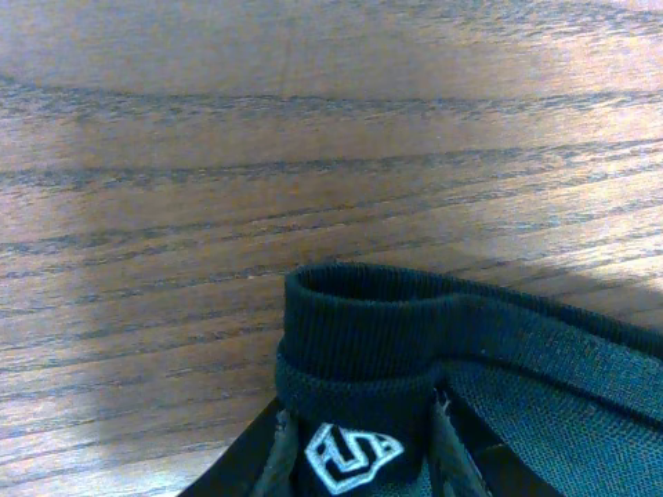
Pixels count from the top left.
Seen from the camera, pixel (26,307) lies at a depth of 3.7 inches.
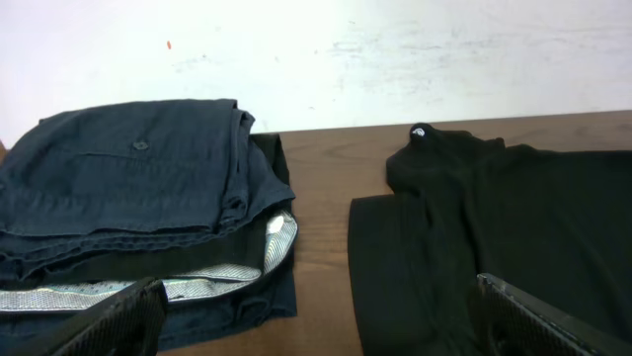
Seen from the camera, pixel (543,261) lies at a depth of 12.1 inches.
